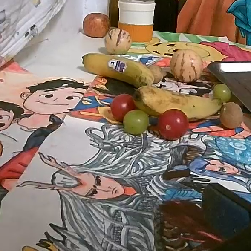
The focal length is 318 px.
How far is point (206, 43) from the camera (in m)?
0.70
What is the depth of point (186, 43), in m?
0.70
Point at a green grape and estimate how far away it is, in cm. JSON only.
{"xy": [136, 121], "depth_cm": 30.7}
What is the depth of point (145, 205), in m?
0.21
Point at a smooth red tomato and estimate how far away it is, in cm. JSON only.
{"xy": [172, 123], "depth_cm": 29.6}
